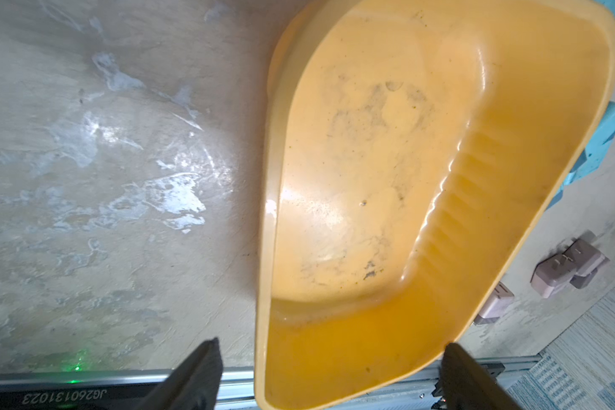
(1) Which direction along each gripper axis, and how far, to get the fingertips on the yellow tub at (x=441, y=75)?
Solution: 61 millimeters to the right / 73 millimeters up / 116 millimeters forward
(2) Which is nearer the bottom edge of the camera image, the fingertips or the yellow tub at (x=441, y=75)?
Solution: the fingertips
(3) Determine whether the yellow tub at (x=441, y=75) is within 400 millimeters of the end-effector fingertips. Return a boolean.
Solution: true
